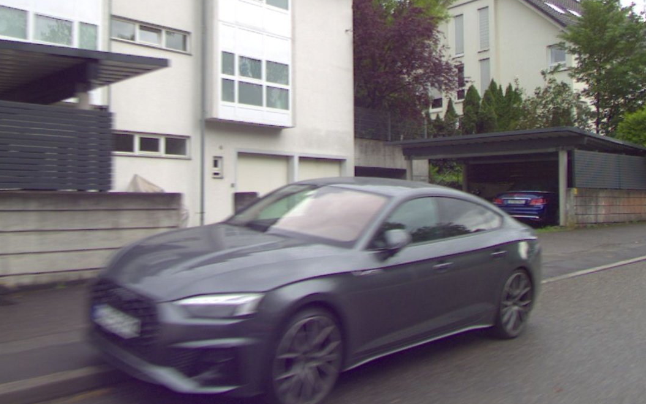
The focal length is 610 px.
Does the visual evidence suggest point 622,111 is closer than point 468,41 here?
Yes

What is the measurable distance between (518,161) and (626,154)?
15.4 ft

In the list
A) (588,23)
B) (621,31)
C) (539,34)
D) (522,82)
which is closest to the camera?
(621,31)

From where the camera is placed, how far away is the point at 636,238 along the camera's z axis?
14430 mm

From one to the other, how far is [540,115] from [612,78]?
352 cm

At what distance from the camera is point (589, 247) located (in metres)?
12.8

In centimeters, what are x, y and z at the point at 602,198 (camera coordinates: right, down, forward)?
(778, -15, 1767)

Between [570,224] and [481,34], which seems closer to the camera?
[570,224]

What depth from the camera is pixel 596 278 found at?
9.46 metres

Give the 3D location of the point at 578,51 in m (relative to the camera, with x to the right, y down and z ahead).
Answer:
(10.58, -5.90, 25.67)

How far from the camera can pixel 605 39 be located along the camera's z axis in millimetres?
23870

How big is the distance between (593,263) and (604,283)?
69.6 inches

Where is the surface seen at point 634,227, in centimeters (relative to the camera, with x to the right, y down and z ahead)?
(804, 56, 1658)

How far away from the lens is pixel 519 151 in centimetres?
1890

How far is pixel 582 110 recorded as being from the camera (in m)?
25.5

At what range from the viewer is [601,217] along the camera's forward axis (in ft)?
58.0

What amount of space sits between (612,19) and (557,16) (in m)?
6.21

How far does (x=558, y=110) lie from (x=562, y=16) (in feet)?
22.2

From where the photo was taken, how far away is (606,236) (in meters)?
14.6

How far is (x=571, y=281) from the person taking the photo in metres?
9.14

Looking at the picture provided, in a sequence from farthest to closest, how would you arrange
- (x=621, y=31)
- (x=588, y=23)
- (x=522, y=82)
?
(x=522, y=82), (x=588, y=23), (x=621, y=31)

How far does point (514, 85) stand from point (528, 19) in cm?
409

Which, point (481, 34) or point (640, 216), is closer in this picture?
point (640, 216)
